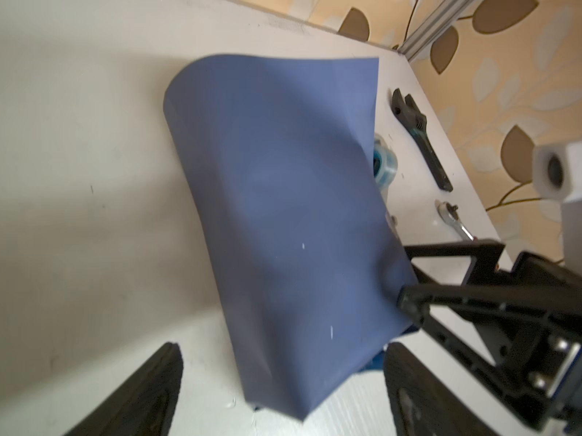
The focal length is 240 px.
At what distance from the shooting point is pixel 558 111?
0.461 m

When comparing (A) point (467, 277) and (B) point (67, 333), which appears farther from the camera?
(A) point (467, 277)

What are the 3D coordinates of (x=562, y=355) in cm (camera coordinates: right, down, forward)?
(13.2, 6.2, 12.1)

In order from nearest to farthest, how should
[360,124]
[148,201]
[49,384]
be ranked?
[49,384]
[148,201]
[360,124]

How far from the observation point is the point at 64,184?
0.517 ft

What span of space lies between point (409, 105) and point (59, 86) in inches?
19.69

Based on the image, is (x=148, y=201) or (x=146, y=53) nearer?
(x=148, y=201)

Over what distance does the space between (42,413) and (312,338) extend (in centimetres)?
14.3

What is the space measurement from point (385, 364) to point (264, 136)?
13.0 cm

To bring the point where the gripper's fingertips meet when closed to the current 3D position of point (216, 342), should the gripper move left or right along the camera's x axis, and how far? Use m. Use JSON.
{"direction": "left", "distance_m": 0.051}

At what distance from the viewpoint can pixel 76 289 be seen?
0.473 ft

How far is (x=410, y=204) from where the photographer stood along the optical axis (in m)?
0.374

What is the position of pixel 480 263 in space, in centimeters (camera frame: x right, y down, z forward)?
(15.2, 3.4, 19.9)

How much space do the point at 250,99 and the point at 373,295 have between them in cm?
14.3

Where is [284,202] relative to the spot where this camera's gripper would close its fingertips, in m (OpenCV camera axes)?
(-0.001, -0.059, 0.053)

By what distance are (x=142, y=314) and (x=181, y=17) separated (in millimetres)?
281

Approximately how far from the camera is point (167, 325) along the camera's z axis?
0.162 meters

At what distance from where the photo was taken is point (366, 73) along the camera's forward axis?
0.663ft

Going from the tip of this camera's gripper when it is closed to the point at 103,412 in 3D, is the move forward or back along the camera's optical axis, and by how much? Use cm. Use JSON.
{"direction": "back", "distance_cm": 3.4}

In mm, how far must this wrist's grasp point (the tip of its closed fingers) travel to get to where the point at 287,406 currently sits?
47

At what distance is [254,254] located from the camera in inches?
5.30

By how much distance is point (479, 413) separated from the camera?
0.980 ft

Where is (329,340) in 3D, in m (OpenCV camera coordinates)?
(0.021, 0.062, 0.133)

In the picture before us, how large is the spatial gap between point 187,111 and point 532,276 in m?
0.251

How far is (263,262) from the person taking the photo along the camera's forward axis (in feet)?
0.440

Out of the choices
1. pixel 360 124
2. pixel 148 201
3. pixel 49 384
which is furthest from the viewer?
pixel 360 124

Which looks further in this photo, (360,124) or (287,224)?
(360,124)
